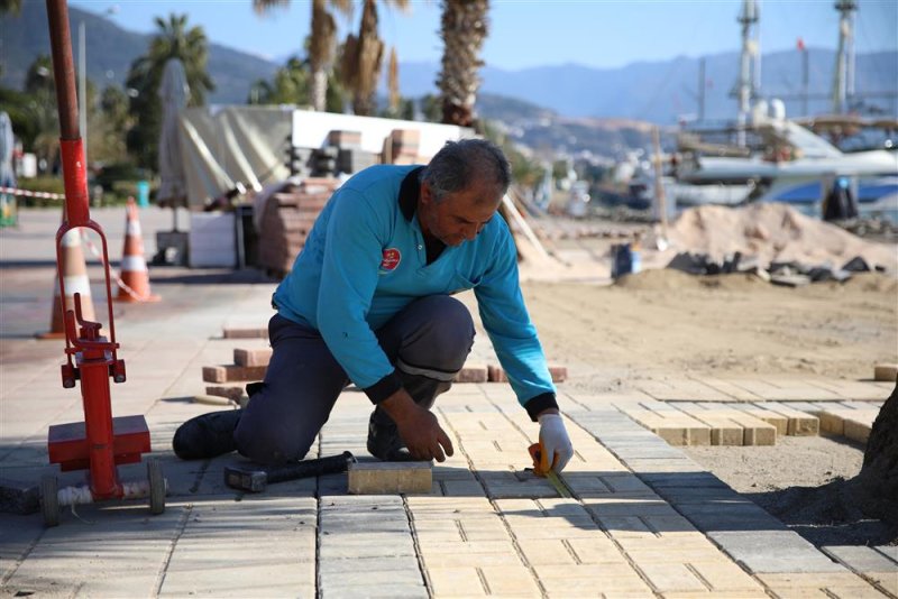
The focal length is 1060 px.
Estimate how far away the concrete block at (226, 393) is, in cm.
573.4
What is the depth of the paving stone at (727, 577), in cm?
288.3
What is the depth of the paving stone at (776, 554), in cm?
307.1
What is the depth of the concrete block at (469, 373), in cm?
620.3
